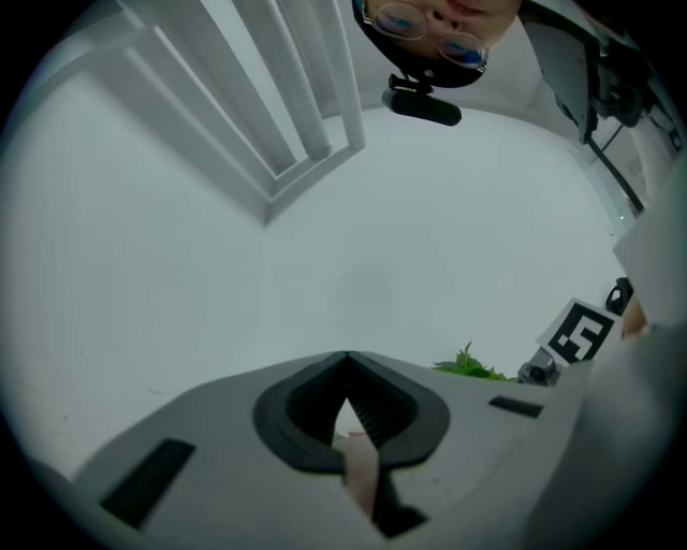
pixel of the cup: Not in view
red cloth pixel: Not found
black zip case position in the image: Black zip case not visible
the surface at [412, 272] depth value: 49.8 cm
further back: the green plant or the surface at [205, 193]: The surface at [205, 193]
farther item, the surface at [427, 241] vs the surface at [313, 157]: The surface at [313, 157]
